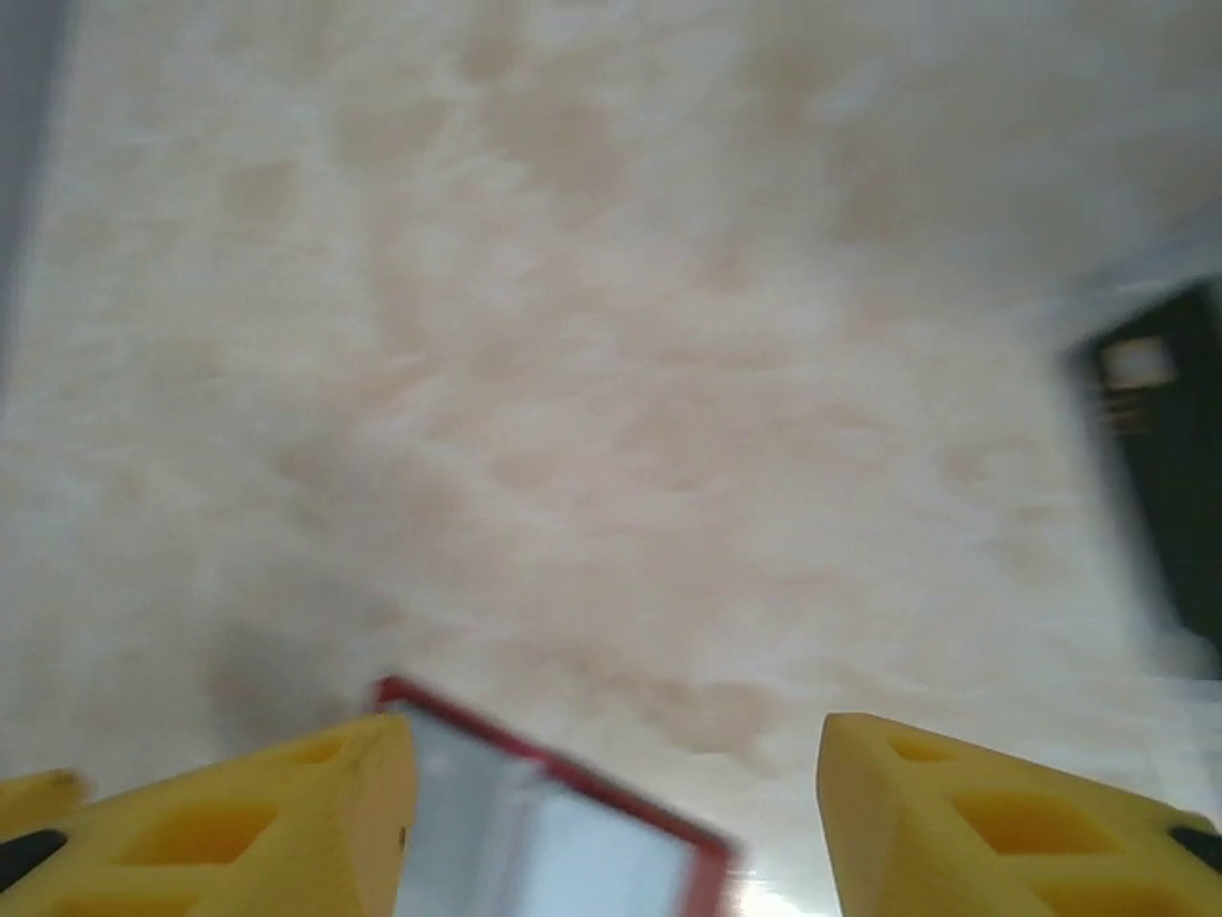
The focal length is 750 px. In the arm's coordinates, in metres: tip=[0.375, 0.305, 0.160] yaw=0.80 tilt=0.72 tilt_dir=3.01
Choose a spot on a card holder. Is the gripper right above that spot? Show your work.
Card holder: pixel (554, 841)
Where the gripper would land: (844, 630)
Offset right in the image ≈ -0.099 m
Offset up in the image ≈ -0.076 m
Image right, in the arm's axes = (cos(yaw), sin(yaw)) = (cos(0.80), sin(0.80)) = (0.697, 0.717)
Image up, in the arm's axes = (-sin(yaw), cos(yaw)) = (-0.717, 0.697)
Move = offset right · image right + offset up · image up = -0.099 · (0.697, 0.717) + (-0.076) · (-0.717, 0.697) = (-0.015, -0.124) m
Target = tip + move = (0.375, 0.305) + (-0.015, -0.124) = (0.360, 0.181) m
Length of the move = √((-0.015)² + (-0.124)²) = 0.125 m
Lined up (within 0.02 m)? 0.125 ≥ 0.02, so no
